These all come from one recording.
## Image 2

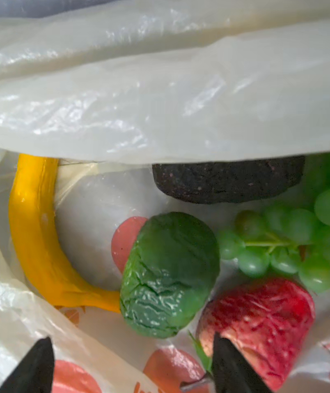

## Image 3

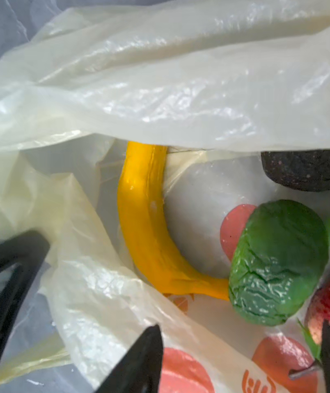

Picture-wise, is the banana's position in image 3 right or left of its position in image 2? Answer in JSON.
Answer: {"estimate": "right"}
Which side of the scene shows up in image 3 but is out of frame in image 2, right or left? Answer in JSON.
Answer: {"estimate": "left"}
